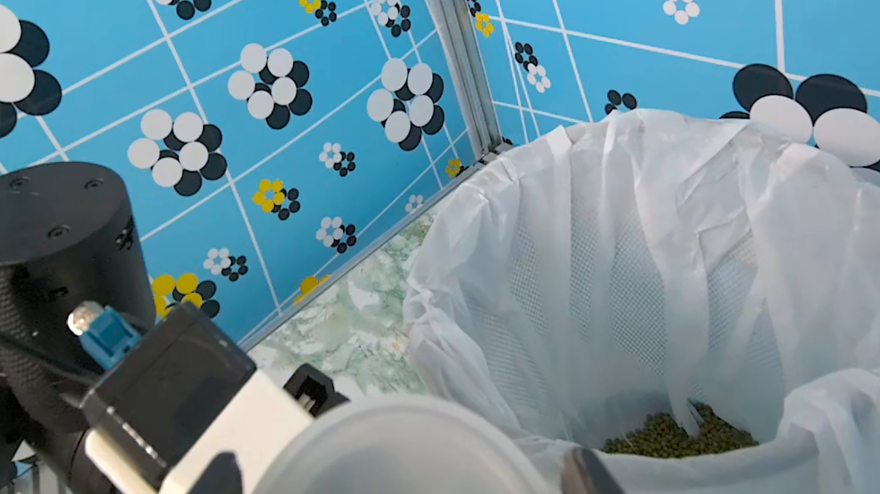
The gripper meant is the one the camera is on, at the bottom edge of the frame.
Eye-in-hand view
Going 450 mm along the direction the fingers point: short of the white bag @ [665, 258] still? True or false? False
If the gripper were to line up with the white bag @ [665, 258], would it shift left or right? Right
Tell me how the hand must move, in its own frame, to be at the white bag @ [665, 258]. Right: 199 mm / down: 146 mm / forward: 270 mm
